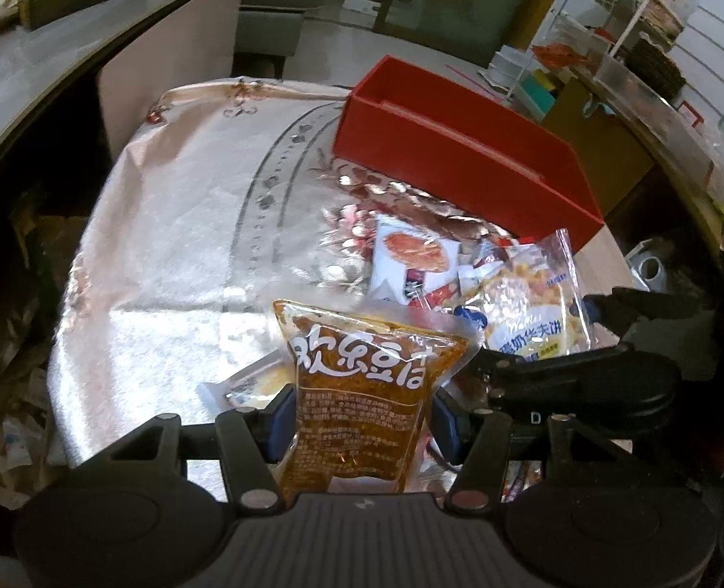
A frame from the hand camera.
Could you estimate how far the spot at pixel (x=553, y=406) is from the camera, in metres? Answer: 0.127 m
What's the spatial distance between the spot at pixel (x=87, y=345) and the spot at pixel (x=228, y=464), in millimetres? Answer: 171 mm
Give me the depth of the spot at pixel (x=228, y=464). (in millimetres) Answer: 69 mm
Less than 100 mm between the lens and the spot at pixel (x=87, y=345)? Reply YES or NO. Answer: NO
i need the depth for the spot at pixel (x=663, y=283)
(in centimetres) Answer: 56.4 cm
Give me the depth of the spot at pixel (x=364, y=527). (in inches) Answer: 2.0 in
